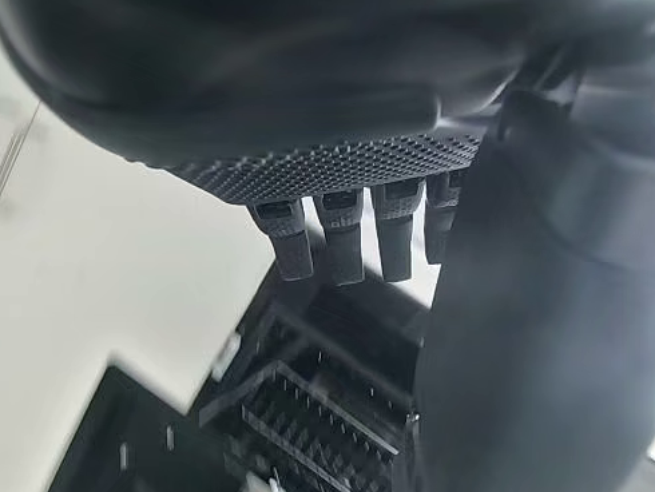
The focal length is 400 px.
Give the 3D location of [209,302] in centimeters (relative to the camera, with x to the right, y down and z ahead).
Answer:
(-16.1, 7.9, 57.5)

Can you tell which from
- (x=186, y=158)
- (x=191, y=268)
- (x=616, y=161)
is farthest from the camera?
(x=191, y=268)

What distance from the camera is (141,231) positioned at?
0.600 metres

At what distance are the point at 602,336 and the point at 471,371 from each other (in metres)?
0.023

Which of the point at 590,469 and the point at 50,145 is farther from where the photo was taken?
the point at 50,145

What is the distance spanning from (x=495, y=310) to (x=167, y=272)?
0.582 meters

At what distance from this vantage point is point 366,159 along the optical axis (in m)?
0.083

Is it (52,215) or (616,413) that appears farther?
(52,215)

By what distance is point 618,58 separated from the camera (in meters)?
0.049

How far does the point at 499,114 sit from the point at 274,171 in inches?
1.78

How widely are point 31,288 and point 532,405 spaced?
2.509ft

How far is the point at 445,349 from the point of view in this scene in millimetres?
76

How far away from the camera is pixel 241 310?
561 mm

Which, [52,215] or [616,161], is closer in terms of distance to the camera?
[616,161]

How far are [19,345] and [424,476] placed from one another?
776mm

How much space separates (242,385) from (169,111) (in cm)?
55.5

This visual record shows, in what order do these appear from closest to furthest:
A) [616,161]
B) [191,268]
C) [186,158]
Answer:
[616,161], [186,158], [191,268]

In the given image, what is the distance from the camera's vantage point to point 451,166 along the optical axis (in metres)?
0.089

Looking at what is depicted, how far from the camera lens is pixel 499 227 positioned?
0.209 ft

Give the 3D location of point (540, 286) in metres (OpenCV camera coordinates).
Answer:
(0.033, 0.006, 0.058)

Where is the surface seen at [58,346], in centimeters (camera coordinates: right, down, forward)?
(-40.2, 15.3, 65.1)

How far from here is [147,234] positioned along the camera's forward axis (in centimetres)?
59.7

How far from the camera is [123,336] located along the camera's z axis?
618mm
